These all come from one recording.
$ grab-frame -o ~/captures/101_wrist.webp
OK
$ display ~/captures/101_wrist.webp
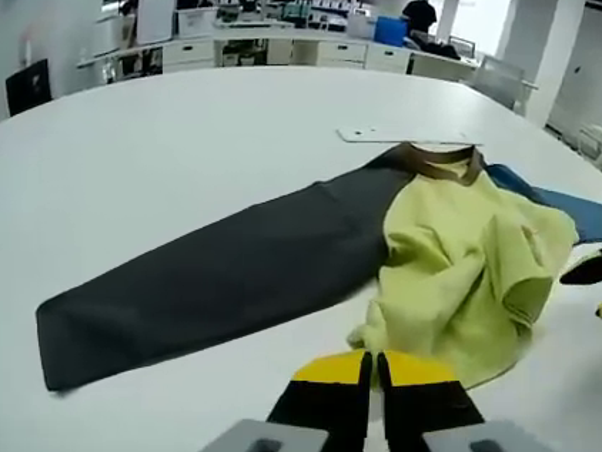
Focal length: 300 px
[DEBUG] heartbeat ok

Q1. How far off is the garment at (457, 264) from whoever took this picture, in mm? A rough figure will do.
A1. 198 mm

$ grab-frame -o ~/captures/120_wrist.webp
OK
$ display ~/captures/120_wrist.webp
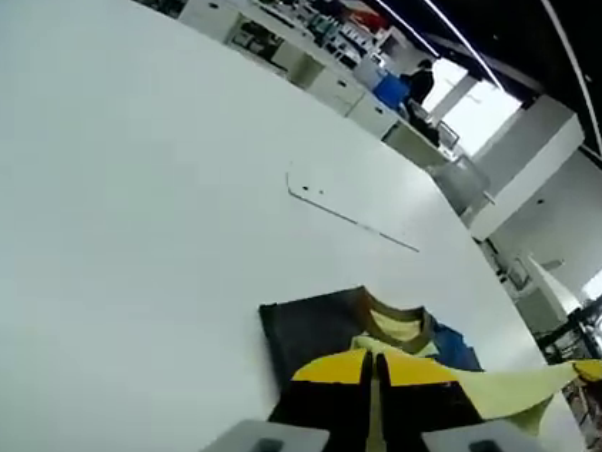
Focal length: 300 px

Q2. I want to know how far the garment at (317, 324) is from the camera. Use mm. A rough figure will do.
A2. 267 mm

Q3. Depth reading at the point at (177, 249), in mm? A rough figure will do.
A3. 249 mm

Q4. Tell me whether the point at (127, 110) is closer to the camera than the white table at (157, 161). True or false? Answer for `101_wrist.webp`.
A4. false

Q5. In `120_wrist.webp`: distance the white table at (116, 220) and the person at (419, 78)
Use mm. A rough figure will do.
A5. 5010 mm

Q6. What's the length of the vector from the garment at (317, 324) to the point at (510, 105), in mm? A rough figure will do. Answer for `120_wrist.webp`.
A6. 6064 mm

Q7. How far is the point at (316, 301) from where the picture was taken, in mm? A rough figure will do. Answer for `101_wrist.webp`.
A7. 217 mm

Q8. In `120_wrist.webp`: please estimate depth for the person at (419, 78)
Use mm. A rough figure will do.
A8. 4162 mm

